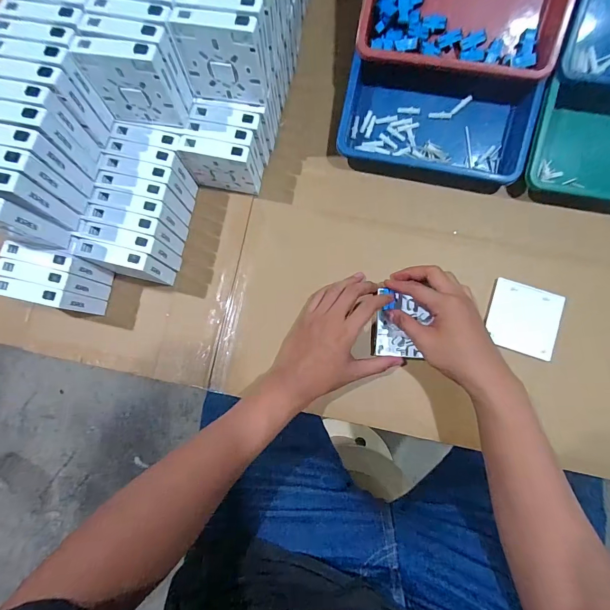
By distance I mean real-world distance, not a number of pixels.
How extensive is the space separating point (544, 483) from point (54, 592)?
0.41 meters

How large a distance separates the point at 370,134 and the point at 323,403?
1.218ft

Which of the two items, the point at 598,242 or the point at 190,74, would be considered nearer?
the point at 190,74

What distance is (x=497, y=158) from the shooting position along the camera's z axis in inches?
18.16

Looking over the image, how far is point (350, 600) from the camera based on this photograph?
325 mm

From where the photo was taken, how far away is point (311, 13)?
0.53 m

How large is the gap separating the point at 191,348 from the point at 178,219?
0.17 metres

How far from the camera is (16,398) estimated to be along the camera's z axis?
1.20 metres

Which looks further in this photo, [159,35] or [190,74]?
[190,74]

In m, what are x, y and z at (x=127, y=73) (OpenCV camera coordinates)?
(-0.181, -0.235, 0.351)

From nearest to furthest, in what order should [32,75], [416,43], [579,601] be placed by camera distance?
[579,601], [32,75], [416,43]

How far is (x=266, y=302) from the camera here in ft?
1.58

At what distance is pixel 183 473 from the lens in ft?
1.05

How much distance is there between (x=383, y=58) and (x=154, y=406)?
3.925 feet

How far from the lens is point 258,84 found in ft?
1.26

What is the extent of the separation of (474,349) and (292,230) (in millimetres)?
279

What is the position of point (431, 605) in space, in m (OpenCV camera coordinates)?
(0.122, 0.289, 0.331)

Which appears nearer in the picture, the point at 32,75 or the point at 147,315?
the point at 32,75

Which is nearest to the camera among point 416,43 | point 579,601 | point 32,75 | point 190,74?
point 579,601

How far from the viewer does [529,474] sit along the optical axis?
12.96 inches

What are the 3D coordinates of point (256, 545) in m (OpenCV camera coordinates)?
(-0.052, 0.258, 0.370)

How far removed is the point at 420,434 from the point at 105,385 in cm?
115.5

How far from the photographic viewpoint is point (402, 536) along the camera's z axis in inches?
14.96
